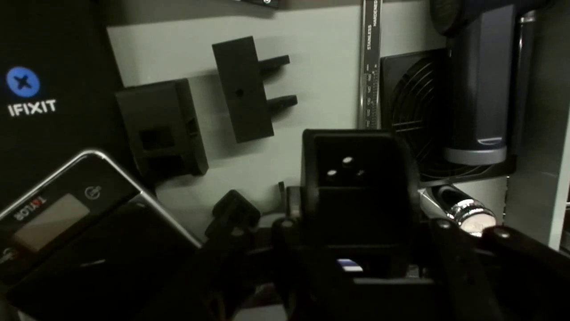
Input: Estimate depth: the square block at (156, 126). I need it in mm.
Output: 245 millimetres
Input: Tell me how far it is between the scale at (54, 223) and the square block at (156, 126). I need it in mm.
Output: 120 millimetres
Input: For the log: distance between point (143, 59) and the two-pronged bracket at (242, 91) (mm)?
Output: 93 millimetres
